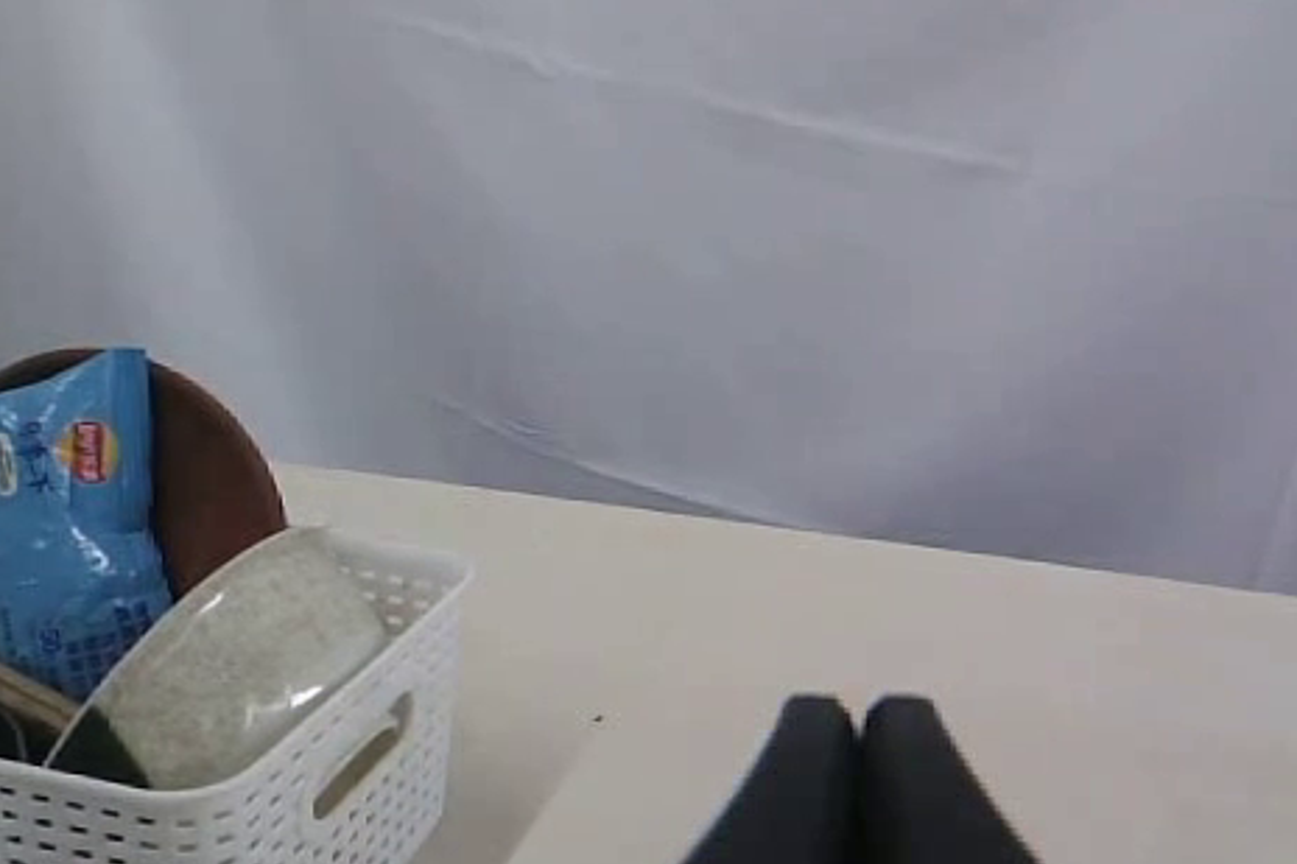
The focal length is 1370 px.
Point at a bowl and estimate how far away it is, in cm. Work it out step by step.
Position in the image: (272, 633)
Opposite edges: (159, 618), (269, 744)
Apparent span = √((269 − 159)² + (744 − 618)²) = 167 px
True span ≈ 4.5 cm
Depth = focal length × true span ÷ apparent span = 1370 × 4.5 ÷ 167 = 36.9 cm
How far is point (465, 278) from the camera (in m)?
0.907
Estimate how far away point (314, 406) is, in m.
0.971
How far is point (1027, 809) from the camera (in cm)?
49.0
